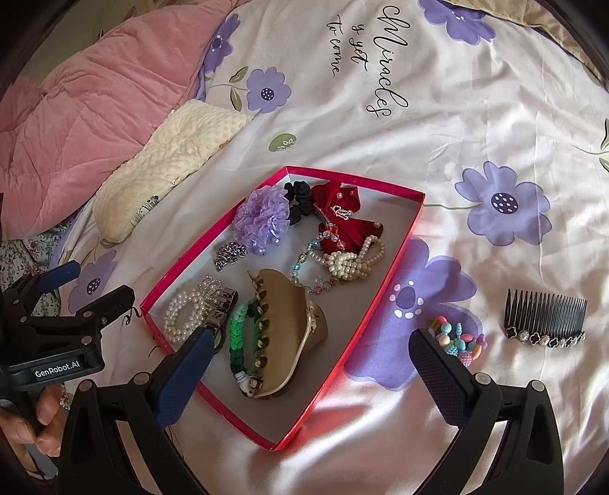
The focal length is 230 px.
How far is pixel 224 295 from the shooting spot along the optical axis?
22.0 cm

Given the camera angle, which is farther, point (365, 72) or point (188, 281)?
point (365, 72)

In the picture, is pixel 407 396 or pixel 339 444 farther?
pixel 407 396

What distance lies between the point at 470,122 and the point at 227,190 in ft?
1.42

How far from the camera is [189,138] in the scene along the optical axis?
0.45 metres

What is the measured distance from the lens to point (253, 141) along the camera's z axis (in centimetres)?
44.1

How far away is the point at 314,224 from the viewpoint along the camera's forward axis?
0.899 feet

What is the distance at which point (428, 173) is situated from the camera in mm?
286

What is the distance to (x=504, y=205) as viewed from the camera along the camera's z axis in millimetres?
234

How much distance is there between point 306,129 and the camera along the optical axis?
16.06 inches

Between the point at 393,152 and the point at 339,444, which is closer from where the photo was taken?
the point at 339,444

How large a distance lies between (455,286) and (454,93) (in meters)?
0.34

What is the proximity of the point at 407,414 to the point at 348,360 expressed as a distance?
2.62 inches

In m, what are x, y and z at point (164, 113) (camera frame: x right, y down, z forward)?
(-0.407, -0.416, 0.467)

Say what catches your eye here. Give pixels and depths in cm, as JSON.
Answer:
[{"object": "shallow red cardboard box", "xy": [403, 243], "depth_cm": 19.6}]

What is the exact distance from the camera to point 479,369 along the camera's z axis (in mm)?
138

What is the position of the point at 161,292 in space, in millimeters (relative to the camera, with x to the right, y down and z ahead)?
(-171, 35, 231)

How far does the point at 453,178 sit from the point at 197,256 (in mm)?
359
